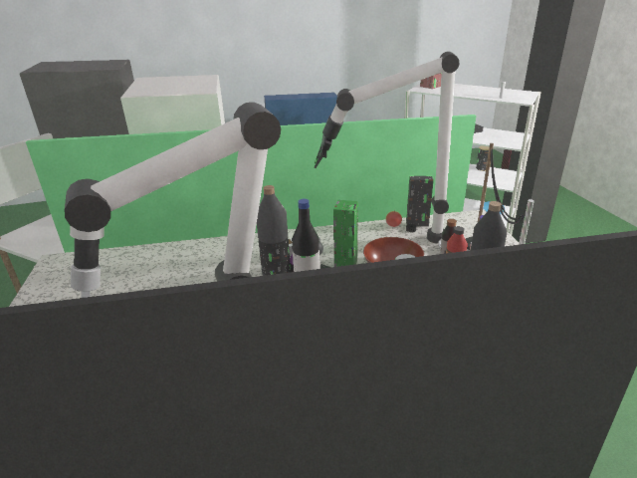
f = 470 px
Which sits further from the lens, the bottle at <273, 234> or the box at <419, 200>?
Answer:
box
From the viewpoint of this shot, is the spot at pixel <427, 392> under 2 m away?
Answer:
yes
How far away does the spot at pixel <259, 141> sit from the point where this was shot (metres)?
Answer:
1.07
